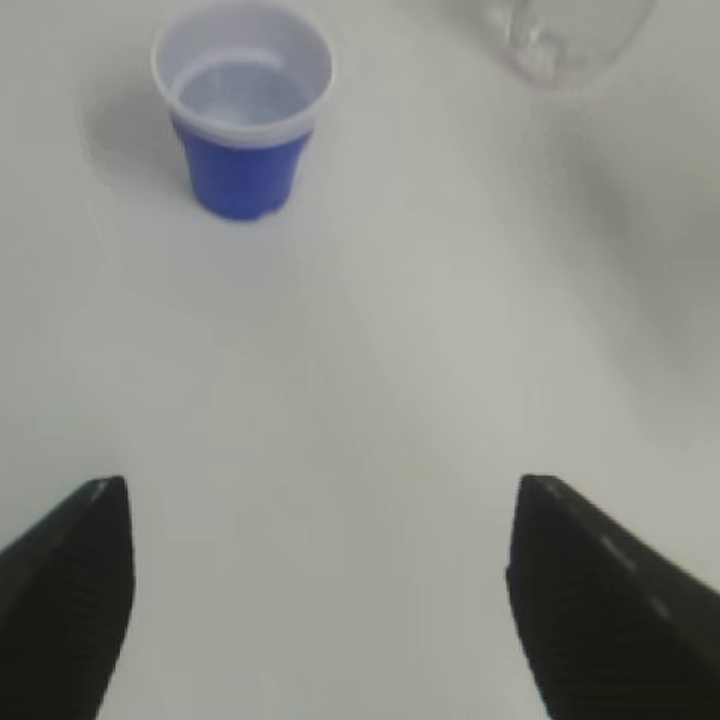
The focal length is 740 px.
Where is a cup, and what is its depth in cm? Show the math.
Pixel: (242, 68)
Edge pixels: (176, 131), (332, 75)
Size in pixels = sqrt((332 - 176)**2 + (131 - 75)**2) = 166 px
Real size ~ 7.0 cm
Distance from the camera = focal length * real size / size in pixels = 740 * 7.0 / 166 = 31.2 cm
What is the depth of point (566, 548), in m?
0.098
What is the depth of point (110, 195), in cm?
36.7
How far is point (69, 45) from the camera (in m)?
0.405
